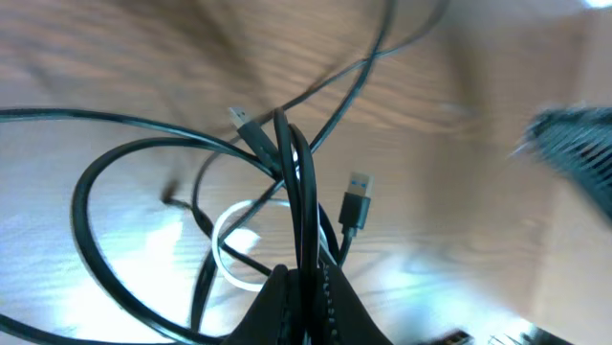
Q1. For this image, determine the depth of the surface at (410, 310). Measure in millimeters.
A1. 521 millimeters

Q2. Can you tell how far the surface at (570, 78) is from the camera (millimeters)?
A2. 735 millimeters

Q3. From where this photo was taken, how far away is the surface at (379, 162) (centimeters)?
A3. 42.2 centimeters

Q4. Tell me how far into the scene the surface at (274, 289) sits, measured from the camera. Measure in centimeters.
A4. 7.5 centimeters

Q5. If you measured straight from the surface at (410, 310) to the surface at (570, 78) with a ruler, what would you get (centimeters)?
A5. 67.9 centimeters

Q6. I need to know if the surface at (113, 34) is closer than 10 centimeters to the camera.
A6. no

